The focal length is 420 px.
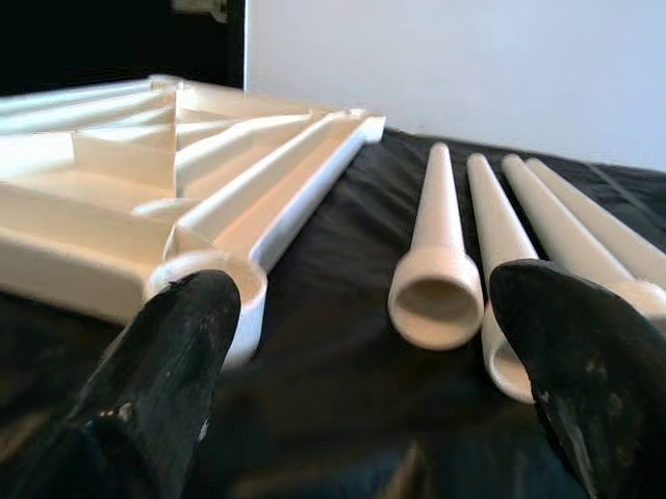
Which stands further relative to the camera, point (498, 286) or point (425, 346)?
point (425, 346)

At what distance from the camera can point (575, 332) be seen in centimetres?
7.0

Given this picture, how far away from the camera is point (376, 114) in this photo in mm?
630

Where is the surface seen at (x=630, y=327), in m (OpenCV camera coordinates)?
(0.044, 0.013, 0.062)

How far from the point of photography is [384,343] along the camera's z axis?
0.201 meters

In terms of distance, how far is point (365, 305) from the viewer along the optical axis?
0.751ft

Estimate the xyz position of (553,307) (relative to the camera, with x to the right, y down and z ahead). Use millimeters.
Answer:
(40, 12, 77)

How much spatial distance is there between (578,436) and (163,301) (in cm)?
7.4

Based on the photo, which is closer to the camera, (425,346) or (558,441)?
(558,441)

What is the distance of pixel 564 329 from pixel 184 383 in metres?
0.065

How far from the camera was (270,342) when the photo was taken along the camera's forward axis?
191 mm

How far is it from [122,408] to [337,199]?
1.096 ft

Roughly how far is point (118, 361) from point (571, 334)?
0.073 m

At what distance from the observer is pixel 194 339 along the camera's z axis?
71 mm

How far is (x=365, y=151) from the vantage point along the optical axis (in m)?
0.556

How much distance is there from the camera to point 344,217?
346 mm

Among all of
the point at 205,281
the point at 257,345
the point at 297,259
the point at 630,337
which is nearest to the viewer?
the point at 630,337

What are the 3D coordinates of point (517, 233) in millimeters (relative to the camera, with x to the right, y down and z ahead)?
(123, -6, 282)

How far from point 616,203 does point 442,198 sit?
308 mm

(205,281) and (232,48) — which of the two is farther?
(232,48)

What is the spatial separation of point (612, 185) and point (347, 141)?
396 mm

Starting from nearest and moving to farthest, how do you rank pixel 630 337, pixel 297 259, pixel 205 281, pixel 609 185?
pixel 630 337, pixel 205 281, pixel 297 259, pixel 609 185

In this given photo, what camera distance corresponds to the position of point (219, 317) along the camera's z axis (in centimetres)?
8.3
